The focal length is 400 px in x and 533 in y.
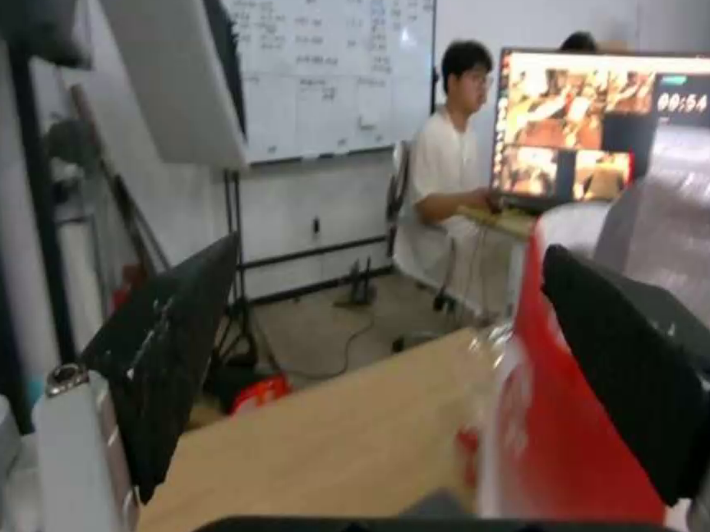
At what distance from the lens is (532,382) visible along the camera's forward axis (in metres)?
0.238

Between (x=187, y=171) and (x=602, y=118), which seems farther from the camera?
(x=187, y=171)

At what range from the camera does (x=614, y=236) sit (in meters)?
0.381

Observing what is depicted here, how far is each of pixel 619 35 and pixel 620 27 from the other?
5.5 cm

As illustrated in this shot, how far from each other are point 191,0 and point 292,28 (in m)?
1.302

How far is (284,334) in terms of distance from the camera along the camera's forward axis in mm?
2657

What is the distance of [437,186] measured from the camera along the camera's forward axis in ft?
6.278

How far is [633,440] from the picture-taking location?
9.0cm

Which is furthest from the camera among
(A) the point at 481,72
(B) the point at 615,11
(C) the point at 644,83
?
(B) the point at 615,11

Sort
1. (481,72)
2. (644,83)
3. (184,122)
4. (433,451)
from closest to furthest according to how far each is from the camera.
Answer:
(433,451), (644,83), (184,122), (481,72)

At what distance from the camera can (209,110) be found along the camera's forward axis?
1.444 metres

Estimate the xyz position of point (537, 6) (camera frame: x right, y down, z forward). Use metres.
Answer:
(1.520, -1.624, 3.267)

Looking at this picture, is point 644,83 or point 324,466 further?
point 644,83

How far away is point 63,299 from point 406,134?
2.415m

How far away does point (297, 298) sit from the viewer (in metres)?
3.068

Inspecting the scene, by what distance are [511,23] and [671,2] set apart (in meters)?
2.201

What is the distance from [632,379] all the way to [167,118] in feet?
5.795

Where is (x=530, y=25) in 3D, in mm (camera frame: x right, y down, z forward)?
(1461, -1504, 3279)

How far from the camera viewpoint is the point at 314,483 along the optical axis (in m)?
0.509

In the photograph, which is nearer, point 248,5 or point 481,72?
point 481,72

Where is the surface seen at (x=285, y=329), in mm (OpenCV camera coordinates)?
(-467, 318, 2697)

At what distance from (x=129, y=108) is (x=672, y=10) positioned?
5057 millimetres

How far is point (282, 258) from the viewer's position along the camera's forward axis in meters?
2.888
